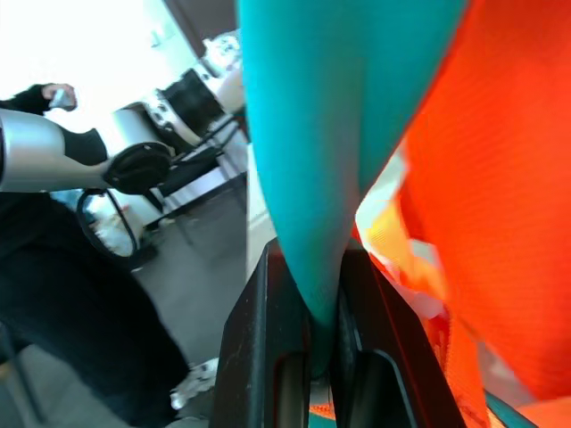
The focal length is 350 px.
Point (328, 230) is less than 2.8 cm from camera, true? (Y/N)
N.

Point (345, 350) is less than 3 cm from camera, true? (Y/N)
N.

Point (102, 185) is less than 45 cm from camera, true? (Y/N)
Y.

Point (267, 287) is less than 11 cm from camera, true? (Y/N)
Y.

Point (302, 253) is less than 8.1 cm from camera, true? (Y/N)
Y.

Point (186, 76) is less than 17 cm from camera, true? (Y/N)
N.

